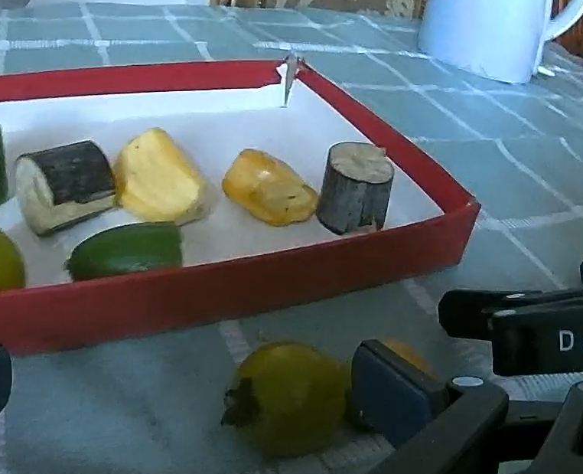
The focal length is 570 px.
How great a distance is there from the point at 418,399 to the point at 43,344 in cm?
13.0

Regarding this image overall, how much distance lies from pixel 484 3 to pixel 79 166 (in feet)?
1.749

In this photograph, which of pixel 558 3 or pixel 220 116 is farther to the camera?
pixel 558 3

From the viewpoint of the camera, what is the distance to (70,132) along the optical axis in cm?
31.1

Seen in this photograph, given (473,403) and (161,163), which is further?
(161,163)

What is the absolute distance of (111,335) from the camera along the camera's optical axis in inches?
7.54

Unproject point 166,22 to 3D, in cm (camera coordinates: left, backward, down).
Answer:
(12.8, -57.1, -22.9)

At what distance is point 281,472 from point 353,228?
0.141m

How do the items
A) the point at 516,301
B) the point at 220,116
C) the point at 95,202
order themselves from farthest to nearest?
1. the point at 220,116
2. the point at 95,202
3. the point at 516,301

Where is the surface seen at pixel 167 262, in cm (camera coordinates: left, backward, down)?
(4.3, -19.7, 0.9)

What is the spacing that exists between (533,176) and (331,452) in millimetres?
304

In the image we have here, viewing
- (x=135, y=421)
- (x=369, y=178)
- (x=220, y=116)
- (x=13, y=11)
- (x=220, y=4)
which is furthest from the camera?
(x=220, y=4)

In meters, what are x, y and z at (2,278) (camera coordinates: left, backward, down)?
(0.096, -0.174, 0.015)

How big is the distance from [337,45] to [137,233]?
1.477 ft

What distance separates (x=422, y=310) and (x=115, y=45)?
0.377m

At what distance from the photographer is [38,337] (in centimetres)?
17.6

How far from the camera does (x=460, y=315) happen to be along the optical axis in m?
0.222

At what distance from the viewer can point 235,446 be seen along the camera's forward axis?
0.171 meters

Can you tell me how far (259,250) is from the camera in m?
0.260

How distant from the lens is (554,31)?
619 mm

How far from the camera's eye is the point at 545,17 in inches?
24.06

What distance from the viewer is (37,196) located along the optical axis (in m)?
0.222

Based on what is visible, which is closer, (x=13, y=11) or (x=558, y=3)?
(x=13, y=11)
